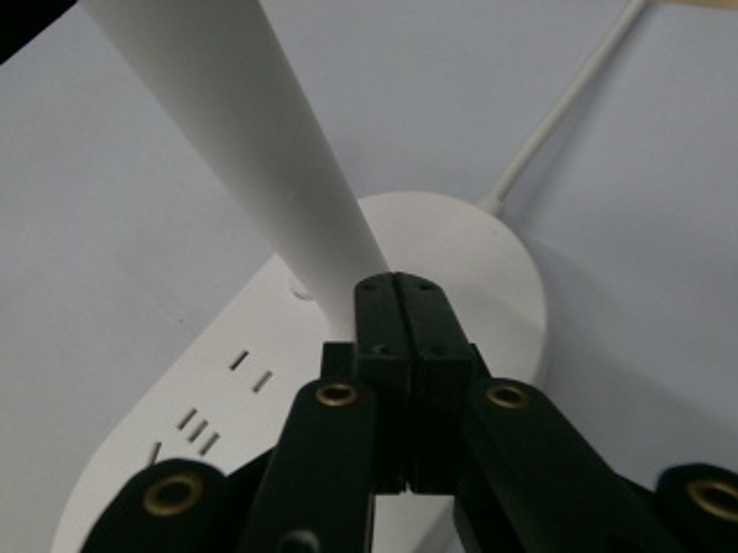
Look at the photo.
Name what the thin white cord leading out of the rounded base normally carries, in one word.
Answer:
Electricity
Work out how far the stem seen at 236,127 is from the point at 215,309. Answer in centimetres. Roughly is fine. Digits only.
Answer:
15
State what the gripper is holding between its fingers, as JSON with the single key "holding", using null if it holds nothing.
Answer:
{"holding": null}
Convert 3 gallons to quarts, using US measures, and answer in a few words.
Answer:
12 quarts
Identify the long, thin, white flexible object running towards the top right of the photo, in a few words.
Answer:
A white cable
